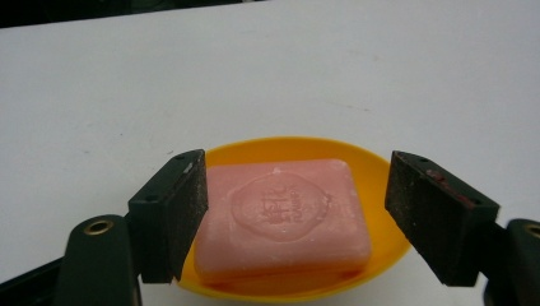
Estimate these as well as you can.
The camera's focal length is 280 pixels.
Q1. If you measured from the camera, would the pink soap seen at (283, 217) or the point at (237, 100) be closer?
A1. The pink soap seen at (283, 217) is closer.

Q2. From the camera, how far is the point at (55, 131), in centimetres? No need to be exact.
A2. Its depth is about 21 cm.

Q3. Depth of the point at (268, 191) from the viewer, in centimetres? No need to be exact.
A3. The camera is 13 cm from the point at (268, 191).

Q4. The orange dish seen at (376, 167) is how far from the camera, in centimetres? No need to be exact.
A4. Around 14 cm.

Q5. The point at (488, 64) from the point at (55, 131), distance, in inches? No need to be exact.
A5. Looks like 15 in.

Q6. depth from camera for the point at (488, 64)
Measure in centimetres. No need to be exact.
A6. Roughly 27 cm from the viewpoint.

